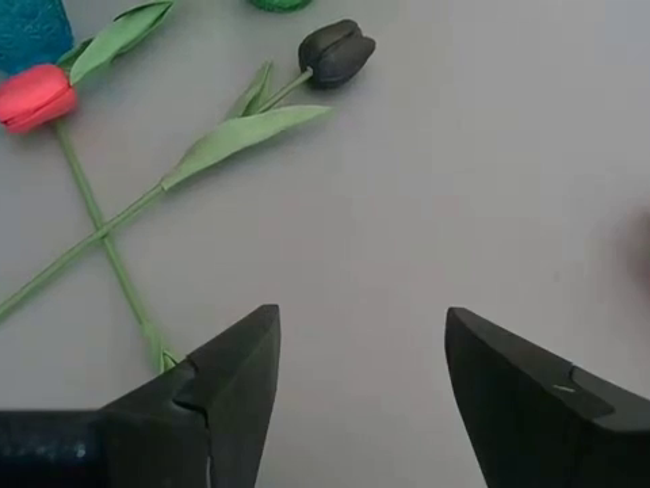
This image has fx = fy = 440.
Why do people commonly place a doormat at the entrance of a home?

People place a doormat there so that dirt and moisture can be wiped from shoes before entering.

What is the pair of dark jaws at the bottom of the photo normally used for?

The jaws are normally used for gripping and holding objects.

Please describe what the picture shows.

The picture shows a red-pink tulip and a black tulip lying with crossed stems on a pale surface, with partly visible blue and green objects at the top and dark gripper jaws at the bottom.

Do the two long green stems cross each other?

Yes, they cross.

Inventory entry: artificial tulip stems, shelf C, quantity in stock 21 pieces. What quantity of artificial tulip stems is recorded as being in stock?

21 pieces

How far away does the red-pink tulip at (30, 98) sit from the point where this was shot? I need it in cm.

Maybe 23.3cm.

